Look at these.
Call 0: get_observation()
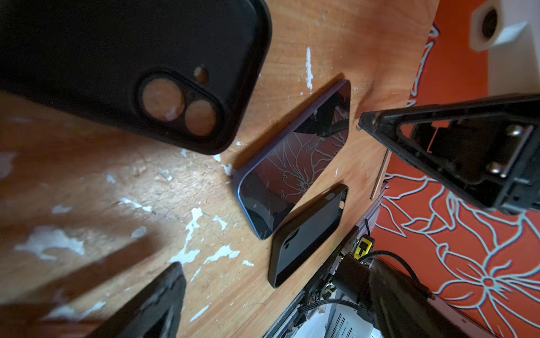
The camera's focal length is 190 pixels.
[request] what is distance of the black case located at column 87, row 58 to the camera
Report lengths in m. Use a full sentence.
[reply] The distance between the lens and the black case located at column 87, row 58 is 0.060m.
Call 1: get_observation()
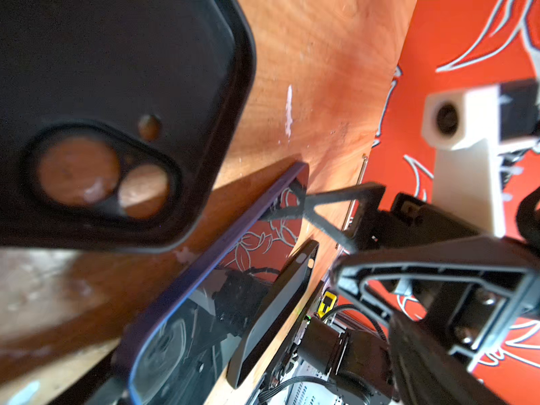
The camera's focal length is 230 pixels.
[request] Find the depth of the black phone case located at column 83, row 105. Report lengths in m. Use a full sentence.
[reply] The camera's distance to the black phone case located at column 83, row 105 comes out to 0.050m.
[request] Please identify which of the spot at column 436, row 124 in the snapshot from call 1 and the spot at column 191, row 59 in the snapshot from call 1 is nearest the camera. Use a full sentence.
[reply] From the camera's viewpoint, the closer of the spot at column 436, row 124 in the snapshot from call 1 and the spot at column 191, row 59 in the snapshot from call 1 is the spot at column 191, row 59 in the snapshot from call 1.
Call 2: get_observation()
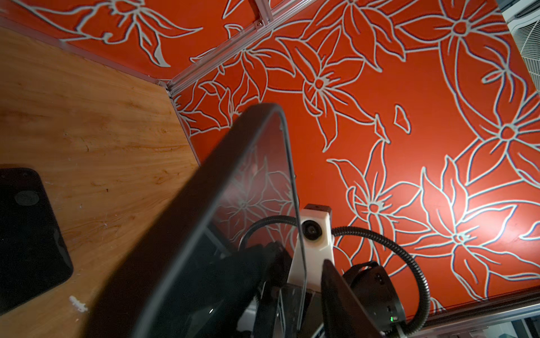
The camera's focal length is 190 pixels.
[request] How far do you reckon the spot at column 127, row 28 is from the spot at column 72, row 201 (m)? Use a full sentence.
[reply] The 3D distance between the spot at column 127, row 28 and the spot at column 72, row 201 comes to 0.372m.
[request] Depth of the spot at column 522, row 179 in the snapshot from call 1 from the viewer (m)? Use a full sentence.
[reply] The camera's distance to the spot at column 522, row 179 in the snapshot from call 1 comes out to 0.409m.
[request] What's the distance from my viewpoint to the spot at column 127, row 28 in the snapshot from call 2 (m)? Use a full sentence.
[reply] The camera is separated from the spot at column 127, row 28 in the snapshot from call 2 by 0.432m.
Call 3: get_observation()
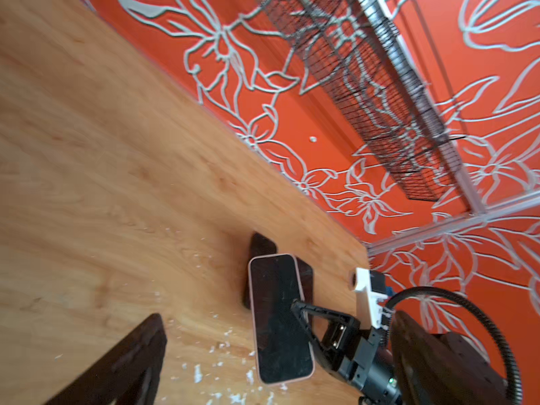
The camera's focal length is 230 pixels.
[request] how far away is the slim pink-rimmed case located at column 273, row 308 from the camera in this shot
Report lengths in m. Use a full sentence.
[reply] The camera is separated from the slim pink-rimmed case located at column 273, row 308 by 0.323m.
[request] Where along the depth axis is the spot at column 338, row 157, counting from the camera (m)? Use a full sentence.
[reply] The spot at column 338, row 157 is at a depth of 0.668m.
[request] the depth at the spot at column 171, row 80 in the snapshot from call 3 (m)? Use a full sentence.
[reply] The range from the camera to the spot at column 171, row 80 in the snapshot from call 3 is 0.518m.
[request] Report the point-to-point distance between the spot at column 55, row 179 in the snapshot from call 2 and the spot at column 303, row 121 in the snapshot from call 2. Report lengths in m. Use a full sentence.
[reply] The distance separating the spot at column 55, row 179 in the snapshot from call 2 and the spot at column 303, row 121 in the snapshot from call 2 is roughly 0.561m.
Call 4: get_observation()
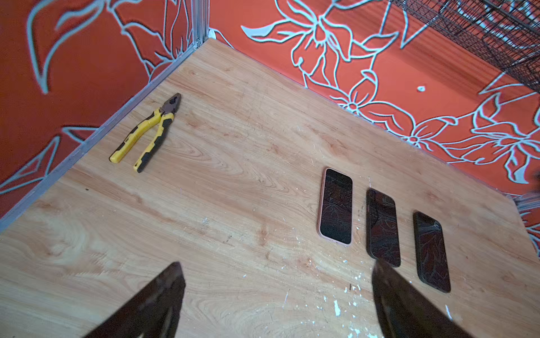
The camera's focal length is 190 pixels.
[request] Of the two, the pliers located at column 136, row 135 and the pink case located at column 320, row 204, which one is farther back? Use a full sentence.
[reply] Of the pliers located at column 136, row 135 and the pink case located at column 320, row 204, the one farther from the camera is the pink case.
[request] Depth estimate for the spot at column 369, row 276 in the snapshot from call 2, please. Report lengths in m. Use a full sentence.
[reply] The range from the camera to the spot at column 369, row 276 in the snapshot from call 2 is 0.250m.
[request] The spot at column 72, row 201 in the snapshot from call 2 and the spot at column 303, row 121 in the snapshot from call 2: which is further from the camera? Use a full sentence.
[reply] Given the spot at column 72, row 201 in the snapshot from call 2 and the spot at column 303, row 121 in the snapshot from call 2, the farther one from the lens is the spot at column 303, row 121 in the snapshot from call 2.
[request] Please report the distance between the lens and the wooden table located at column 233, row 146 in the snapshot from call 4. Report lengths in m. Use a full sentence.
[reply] The wooden table located at column 233, row 146 in the snapshot from call 4 sits 0.405m from the camera.
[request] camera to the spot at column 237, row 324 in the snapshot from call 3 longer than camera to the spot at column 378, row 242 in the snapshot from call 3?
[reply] No.
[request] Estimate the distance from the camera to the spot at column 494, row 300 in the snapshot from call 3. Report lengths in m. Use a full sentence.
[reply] The spot at column 494, row 300 in the snapshot from call 3 sits 0.650m from the camera.
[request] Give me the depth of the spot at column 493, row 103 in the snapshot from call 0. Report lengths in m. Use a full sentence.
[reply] The range from the camera to the spot at column 493, row 103 in the snapshot from call 0 is 0.108m.
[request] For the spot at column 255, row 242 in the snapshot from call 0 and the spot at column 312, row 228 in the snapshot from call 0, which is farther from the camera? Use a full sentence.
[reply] Of the spot at column 255, row 242 in the snapshot from call 0 and the spot at column 312, row 228 in the snapshot from call 0, the one with the larger depth is the spot at column 312, row 228 in the snapshot from call 0.
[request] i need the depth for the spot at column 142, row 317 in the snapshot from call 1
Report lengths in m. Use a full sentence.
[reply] The distance between the lens and the spot at column 142, row 317 in the snapshot from call 1 is 0.085m.
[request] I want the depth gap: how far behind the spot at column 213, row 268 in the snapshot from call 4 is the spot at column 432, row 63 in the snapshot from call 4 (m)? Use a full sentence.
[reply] Behind the spot at column 213, row 268 in the snapshot from call 4, at a greater camera distance, sits the spot at column 432, row 63 in the snapshot from call 4, by 0.171m.
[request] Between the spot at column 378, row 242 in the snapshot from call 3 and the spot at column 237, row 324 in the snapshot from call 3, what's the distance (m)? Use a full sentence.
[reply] The distance separating the spot at column 378, row 242 in the snapshot from call 3 and the spot at column 237, row 324 in the snapshot from call 3 is roughly 0.760m.
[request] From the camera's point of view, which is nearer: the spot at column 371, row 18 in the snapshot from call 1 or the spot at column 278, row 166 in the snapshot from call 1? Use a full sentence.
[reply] Of the spot at column 371, row 18 in the snapshot from call 1 and the spot at column 278, row 166 in the snapshot from call 1, the lower depth value goes to the spot at column 278, row 166 in the snapshot from call 1.
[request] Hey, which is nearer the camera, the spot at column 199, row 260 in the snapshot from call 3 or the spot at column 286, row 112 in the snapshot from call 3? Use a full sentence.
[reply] For the spot at column 199, row 260 in the snapshot from call 3 versus the spot at column 286, row 112 in the snapshot from call 3, closer to the camera is the spot at column 199, row 260 in the snapshot from call 3.
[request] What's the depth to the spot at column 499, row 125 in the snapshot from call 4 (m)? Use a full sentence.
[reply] The range from the camera to the spot at column 499, row 125 in the snapshot from call 4 is 0.521m.
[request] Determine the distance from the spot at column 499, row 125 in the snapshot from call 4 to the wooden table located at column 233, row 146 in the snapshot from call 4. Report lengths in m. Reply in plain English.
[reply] Straight-line distance, the spot at column 499, row 125 in the snapshot from call 4 to the wooden table located at column 233, row 146 in the snapshot from call 4: 0.719m.
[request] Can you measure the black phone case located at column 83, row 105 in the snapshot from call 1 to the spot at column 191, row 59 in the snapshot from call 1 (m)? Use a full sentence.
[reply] Measured point to point, the black phone case located at column 83, row 105 in the snapshot from call 1 and the spot at column 191, row 59 in the snapshot from call 1 are 0.031m apart.
